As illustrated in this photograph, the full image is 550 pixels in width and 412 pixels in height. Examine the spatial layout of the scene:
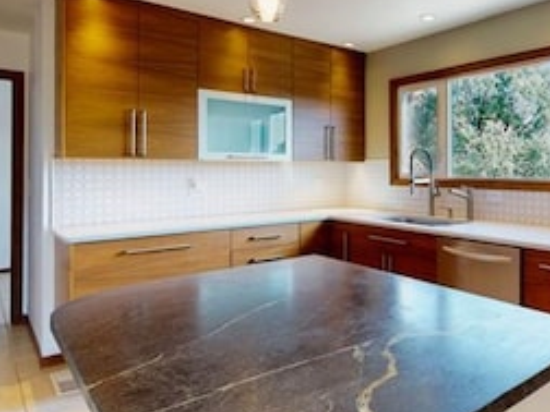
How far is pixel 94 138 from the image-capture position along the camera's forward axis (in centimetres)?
345

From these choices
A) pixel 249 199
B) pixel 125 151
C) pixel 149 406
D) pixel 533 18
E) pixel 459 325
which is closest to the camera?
pixel 149 406

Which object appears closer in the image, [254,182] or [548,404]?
[548,404]

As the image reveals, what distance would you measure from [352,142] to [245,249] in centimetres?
149

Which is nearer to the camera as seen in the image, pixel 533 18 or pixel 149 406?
pixel 149 406

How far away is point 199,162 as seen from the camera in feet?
13.4

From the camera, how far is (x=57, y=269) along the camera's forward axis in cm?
352

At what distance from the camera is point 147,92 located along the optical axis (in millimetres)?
3560

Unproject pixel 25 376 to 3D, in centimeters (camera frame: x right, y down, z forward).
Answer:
(-136, 98, 358)

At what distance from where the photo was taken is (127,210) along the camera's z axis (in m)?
3.88

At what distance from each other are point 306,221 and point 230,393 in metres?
2.96

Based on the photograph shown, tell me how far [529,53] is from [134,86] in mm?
2552

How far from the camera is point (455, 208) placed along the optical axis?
353 centimetres

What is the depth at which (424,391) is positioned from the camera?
0.86 metres

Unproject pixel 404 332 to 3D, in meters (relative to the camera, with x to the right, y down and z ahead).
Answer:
(0.32, 0.30, 1.16)

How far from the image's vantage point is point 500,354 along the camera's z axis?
0.98 metres

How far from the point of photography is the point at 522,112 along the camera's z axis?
302 centimetres

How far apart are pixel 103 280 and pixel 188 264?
0.46 m

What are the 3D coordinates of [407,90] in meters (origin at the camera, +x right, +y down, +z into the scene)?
(1.13, -0.98, 4.03)

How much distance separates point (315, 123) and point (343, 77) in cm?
52

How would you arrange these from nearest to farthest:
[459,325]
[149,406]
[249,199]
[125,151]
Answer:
1. [149,406]
2. [459,325]
3. [125,151]
4. [249,199]

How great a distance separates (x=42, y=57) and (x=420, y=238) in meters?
2.60

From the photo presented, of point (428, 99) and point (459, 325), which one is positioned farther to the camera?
point (428, 99)
